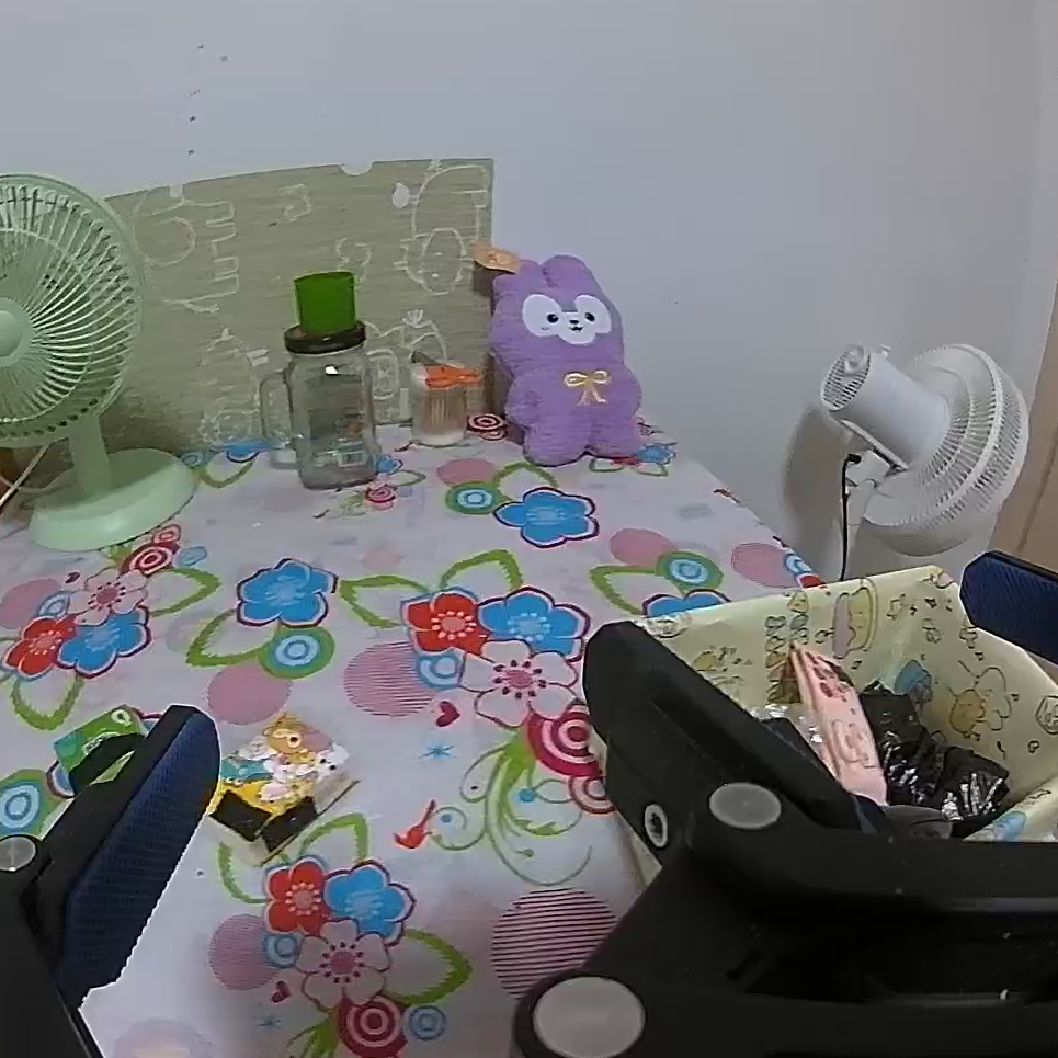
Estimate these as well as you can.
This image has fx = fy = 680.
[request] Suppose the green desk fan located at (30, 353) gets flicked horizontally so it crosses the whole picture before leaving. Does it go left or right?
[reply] right
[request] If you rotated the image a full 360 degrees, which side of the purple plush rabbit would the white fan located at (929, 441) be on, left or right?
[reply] right
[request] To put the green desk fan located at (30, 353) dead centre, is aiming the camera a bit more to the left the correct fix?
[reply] yes
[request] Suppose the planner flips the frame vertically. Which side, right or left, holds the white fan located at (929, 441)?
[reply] right
